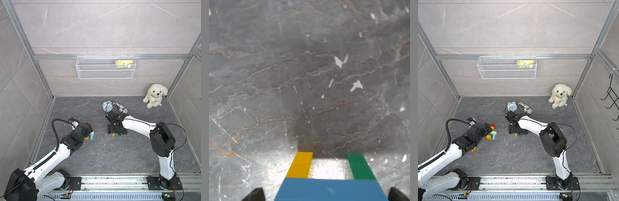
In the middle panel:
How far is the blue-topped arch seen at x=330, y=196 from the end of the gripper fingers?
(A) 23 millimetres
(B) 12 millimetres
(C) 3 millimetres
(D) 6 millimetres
(A)

